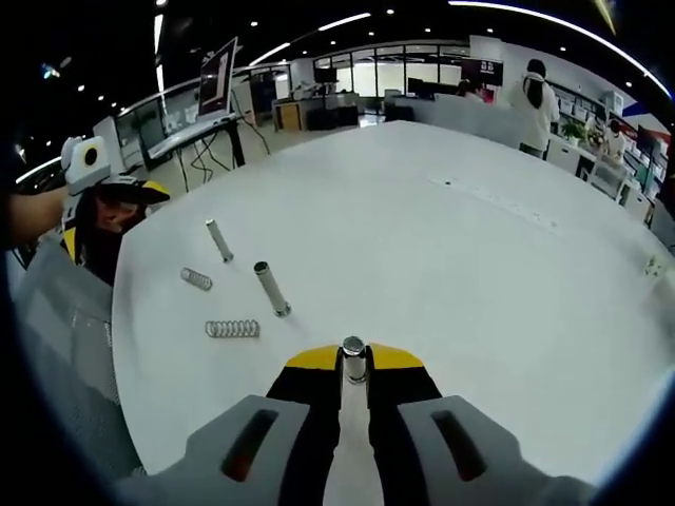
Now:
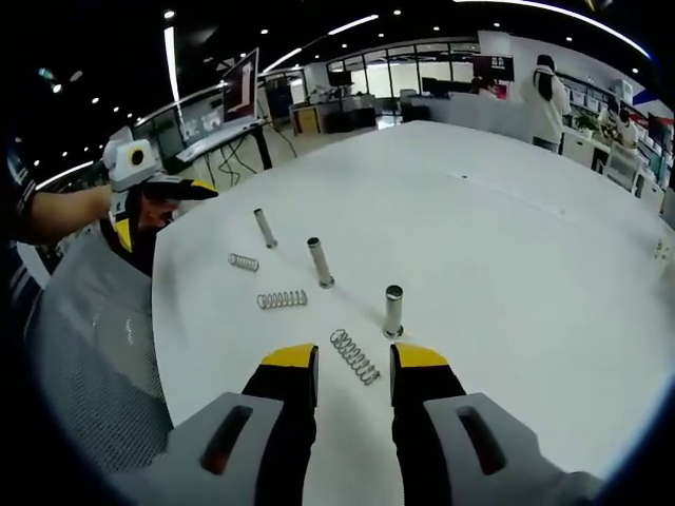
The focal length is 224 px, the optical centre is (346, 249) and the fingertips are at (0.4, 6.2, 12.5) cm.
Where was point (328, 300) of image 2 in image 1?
[283, 332]
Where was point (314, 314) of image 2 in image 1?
[267, 348]
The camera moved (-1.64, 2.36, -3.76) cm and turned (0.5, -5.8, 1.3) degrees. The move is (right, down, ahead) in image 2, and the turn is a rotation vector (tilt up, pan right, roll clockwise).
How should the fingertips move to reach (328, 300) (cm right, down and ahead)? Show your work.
Match in image 1: (283, 332)
Lens distortion: too large to triangulate
Depth ≈ 21.7 cm
Right of the camera = (x - centre x) × depth / focal length = (328 - 346) × 21.7 / 224 = -1.7 cm
Down from the camera = (y - centre y) × depth / focal length = (300 - 249) × 21.7 / 224 = 4.9 cm
Offset = (right, down, depth) - fingertips = (-1.7, 4.9, 21.7) - (0.4, 6.2, 12.5) = (-2.1, -1.3, 9.2) cm
Between the fingers? no
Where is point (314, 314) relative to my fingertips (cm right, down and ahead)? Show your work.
Match in image 1: (267, 348)
Lens distortion: too large to triangulate
Depth ≈ 20.6 cm
Right of the camera ≈ -3.0 cm
Down from the camera ≈ 6.2 cm
Offset = (right, down, depth) - fingertips = (-3.0, 6.2, 20.6) - (0.4, 6.2, 12.5) = (-3.4, 0.0, 8.1) cm
Between the fingers? no
